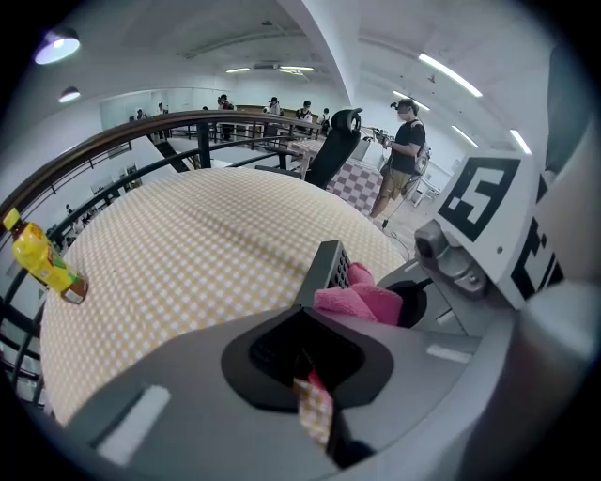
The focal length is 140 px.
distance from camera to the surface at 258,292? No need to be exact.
24 centimetres from the camera.
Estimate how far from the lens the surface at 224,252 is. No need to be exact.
About 28 centimetres from the camera.
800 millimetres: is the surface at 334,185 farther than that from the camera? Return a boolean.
true
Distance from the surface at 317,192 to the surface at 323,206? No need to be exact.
Looks like 10 centimetres.
